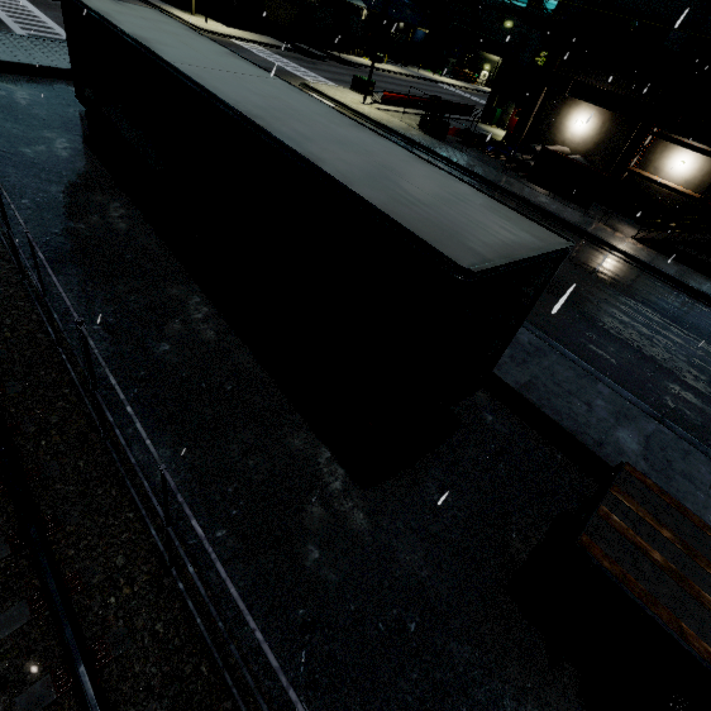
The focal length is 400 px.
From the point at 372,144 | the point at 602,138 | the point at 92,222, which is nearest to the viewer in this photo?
the point at 372,144

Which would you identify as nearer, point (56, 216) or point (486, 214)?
point (486, 214)

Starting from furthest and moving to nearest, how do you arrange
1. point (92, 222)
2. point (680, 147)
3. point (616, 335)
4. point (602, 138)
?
point (602, 138) → point (680, 147) → point (616, 335) → point (92, 222)

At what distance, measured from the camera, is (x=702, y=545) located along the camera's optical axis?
5.34m

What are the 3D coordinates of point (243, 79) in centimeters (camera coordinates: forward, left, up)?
(826, 231, 575)

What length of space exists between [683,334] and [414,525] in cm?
1322

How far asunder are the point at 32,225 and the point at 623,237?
23762 mm

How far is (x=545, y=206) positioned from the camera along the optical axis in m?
20.7

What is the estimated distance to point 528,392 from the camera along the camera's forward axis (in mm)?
8716

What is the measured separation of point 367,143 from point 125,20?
8.04 meters

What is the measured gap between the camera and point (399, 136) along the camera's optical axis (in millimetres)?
25134

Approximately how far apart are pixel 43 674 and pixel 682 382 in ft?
47.0

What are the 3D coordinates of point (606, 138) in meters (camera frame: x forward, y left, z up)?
(26.58, -17.01, 14.73)

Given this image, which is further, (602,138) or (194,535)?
(602,138)

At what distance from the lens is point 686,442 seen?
8.82m

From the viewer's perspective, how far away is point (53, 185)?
10858 millimetres

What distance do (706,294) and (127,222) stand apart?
71.1ft

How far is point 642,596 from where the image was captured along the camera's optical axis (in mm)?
4577

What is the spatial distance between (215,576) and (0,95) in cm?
1849

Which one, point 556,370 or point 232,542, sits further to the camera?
point 556,370

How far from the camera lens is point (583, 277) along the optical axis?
50.3 feet

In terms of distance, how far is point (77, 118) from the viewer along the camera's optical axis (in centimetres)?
1489

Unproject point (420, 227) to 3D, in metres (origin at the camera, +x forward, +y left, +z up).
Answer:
(4.64, -0.76, 1.50)
